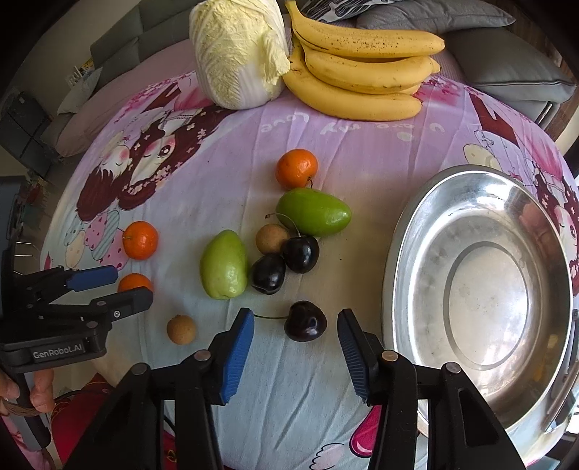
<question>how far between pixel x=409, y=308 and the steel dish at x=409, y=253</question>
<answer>The distance is about 3.9 cm.</answer>
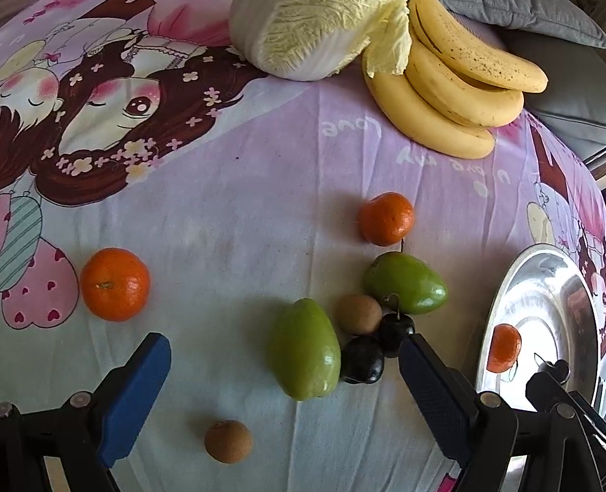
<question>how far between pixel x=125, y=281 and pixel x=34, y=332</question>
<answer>The distance is about 8.5 cm.</answer>
